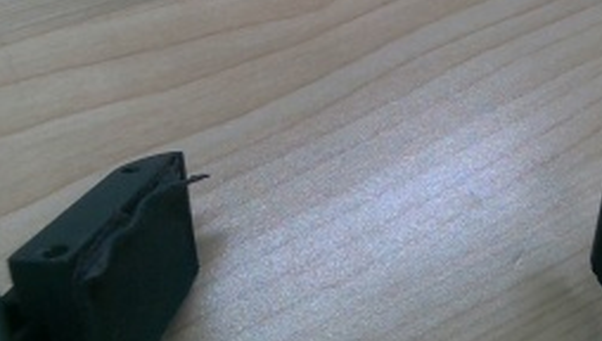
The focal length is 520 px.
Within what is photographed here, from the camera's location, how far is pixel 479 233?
0.109m

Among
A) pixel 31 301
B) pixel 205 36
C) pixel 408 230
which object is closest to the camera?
pixel 31 301

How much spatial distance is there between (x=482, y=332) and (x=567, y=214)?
3.5 centimetres

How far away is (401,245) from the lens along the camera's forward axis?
0.108 metres

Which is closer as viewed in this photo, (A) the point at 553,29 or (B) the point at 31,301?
(B) the point at 31,301

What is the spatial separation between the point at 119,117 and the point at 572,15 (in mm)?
123

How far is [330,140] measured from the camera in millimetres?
120

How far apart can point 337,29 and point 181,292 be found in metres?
0.078

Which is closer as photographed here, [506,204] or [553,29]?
[506,204]

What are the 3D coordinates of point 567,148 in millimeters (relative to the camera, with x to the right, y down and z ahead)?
(65, -6, 119)

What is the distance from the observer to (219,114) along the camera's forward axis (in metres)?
0.124

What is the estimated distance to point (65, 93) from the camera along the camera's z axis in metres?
0.127

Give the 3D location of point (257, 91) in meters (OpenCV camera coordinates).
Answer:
(-0.010, -0.019, 0.127)

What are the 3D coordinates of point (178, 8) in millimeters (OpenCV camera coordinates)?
(-31, -42, 139)

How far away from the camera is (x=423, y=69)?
130 millimetres

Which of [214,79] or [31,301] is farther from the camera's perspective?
[214,79]

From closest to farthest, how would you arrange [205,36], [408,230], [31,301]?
1. [31,301]
2. [408,230]
3. [205,36]

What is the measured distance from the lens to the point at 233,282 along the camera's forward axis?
0.345ft

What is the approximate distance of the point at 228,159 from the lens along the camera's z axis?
0.388 ft

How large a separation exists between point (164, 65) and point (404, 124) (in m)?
0.060

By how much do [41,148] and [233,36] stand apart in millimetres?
51

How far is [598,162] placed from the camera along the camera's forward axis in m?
0.117

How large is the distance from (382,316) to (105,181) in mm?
57
